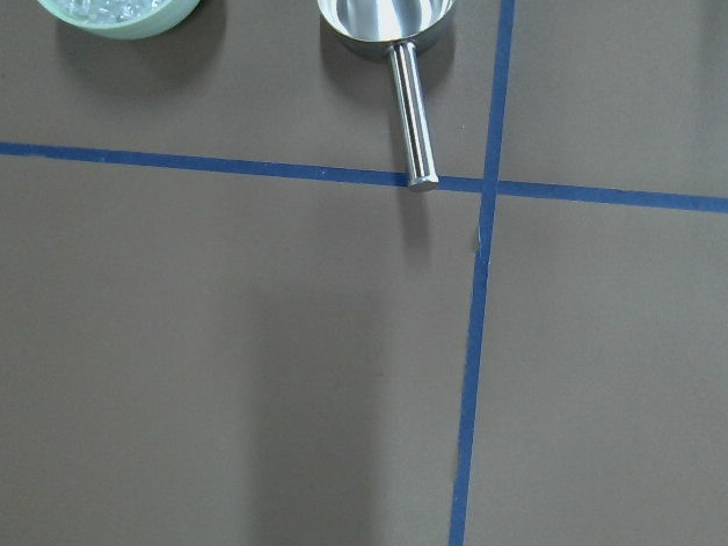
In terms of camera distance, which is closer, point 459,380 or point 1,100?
point 459,380

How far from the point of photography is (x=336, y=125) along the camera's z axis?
1.269ft

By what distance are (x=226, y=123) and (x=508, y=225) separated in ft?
0.712

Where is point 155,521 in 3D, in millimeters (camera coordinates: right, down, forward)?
(-149, 178, 385)

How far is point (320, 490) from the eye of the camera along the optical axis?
375 mm

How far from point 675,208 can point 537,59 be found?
13.9 centimetres

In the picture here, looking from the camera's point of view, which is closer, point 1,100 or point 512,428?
point 512,428

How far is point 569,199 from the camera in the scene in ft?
1.208

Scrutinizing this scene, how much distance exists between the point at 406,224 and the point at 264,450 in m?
0.189

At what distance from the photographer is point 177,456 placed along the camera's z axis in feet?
1.266

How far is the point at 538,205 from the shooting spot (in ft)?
1.214

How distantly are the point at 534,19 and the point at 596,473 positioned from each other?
315mm

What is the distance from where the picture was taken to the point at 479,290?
37.1cm

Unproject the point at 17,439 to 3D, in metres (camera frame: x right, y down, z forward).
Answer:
(-0.258, 0.124, 0.398)

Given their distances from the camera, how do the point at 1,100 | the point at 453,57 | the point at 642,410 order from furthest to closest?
the point at 1,100, the point at 453,57, the point at 642,410

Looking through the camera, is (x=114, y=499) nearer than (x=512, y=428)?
No

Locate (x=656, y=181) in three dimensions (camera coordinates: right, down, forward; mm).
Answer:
(199, -62, 363)

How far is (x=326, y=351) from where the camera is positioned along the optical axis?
14.93 inches

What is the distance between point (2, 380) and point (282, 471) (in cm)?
22.3

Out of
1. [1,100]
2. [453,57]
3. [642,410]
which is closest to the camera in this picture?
[642,410]

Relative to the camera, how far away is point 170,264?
0.394 metres

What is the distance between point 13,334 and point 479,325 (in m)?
0.346

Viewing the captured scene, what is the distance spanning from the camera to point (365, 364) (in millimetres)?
376
